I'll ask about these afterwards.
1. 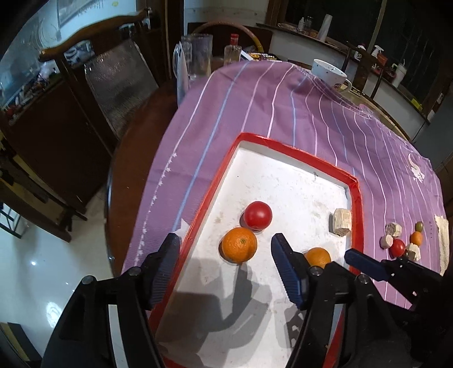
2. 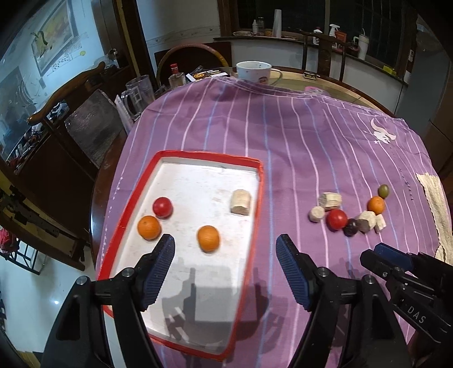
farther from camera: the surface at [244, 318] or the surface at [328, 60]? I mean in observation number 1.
The surface at [328, 60]

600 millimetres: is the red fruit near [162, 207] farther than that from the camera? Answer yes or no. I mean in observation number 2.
No

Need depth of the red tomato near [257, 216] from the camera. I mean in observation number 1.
178 millimetres

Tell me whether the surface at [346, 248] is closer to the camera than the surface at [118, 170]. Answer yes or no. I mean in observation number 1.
Yes

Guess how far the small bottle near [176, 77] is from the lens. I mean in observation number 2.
533 millimetres

